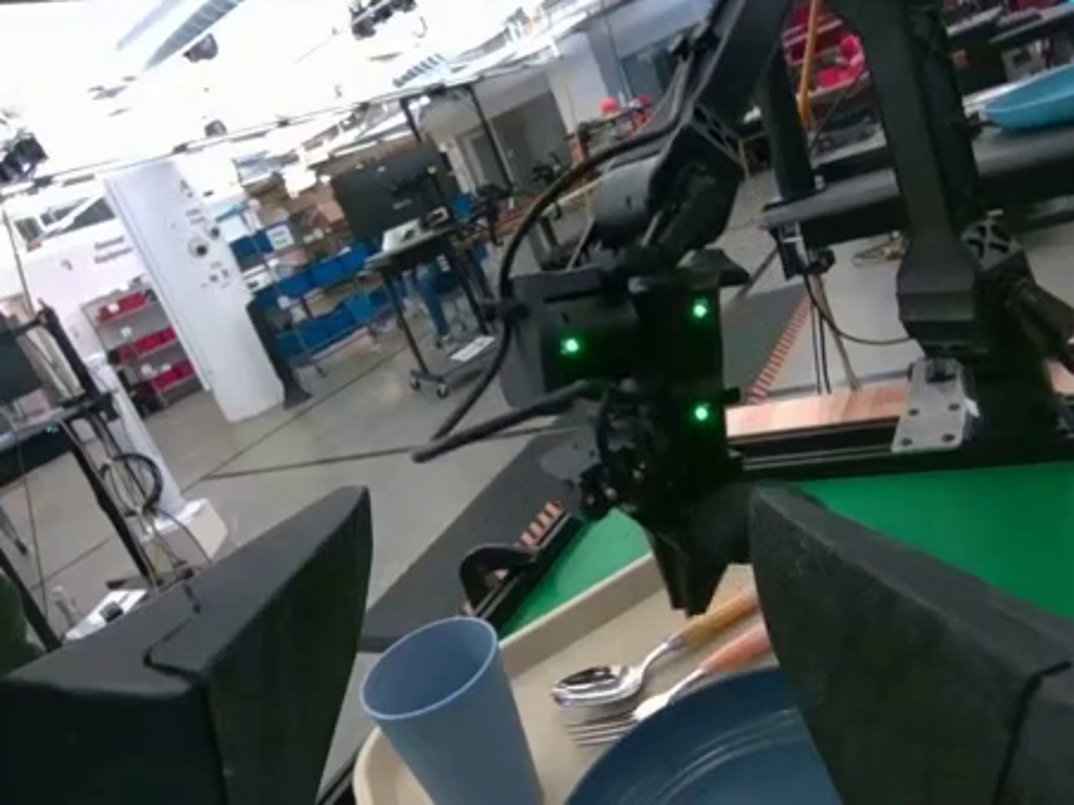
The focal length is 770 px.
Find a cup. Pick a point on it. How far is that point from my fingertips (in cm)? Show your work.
Where the fingertips would meet: pixel (563, 519), depth ~ 11.0 cm
Cup: pixel (481, 758), depth ~ 43.2 cm
Ahead = object depth - fingertip depth = 43.2 - 11.0 = 32.2 cm
Right of the fingertips ~ -1.6 cm
Down from the fingertips ~ 19.2 cm
Straight-line distance = sqrt(ahead**2 + right**2 + down**2) = sqrt(32.2**2 + (-1.6)**2 + 19.2**2) = 37.5 cm
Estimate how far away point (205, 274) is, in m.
5.030
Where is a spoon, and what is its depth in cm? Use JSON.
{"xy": [592, 694], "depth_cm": 54.3}
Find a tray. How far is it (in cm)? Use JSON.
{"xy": [618, 618], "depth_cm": 63.0}
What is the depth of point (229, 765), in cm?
6.3
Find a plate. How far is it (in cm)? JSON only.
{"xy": [718, 749], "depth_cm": 46.3}
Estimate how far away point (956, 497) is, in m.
0.620
